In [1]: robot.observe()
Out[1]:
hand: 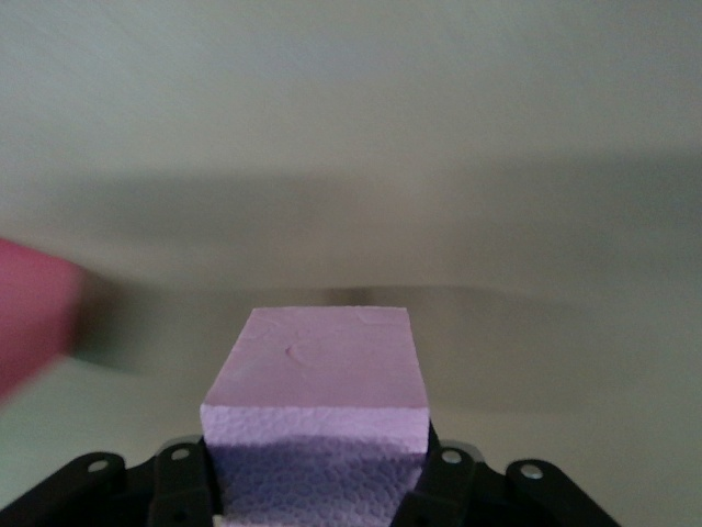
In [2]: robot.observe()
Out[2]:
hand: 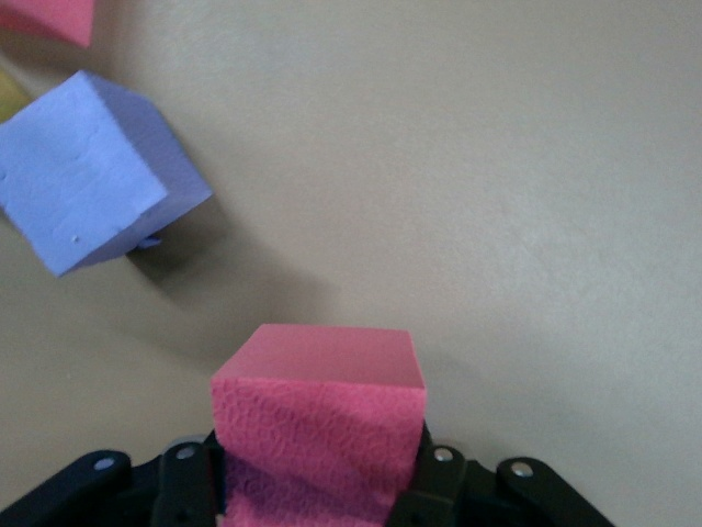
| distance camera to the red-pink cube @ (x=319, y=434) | 11.5 cm |
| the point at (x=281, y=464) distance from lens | 11.7 cm |
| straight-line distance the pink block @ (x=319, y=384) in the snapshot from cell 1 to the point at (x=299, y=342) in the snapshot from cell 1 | 2.6 cm |
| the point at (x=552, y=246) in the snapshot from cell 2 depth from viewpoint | 24.5 cm |
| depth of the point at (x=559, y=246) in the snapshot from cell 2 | 24.5 cm |
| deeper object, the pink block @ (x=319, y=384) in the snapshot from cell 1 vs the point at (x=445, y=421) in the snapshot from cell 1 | The point at (x=445, y=421) in the snapshot from cell 1 |
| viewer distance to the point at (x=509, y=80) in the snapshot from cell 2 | 22.7 cm |
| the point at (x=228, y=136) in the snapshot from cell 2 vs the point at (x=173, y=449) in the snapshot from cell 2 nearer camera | The point at (x=173, y=449) in the snapshot from cell 2 |
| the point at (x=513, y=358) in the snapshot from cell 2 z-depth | 25.7 cm |
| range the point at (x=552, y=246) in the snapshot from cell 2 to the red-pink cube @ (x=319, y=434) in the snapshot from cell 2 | 18.9 cm |
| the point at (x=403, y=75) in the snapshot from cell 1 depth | 17.6 cm |
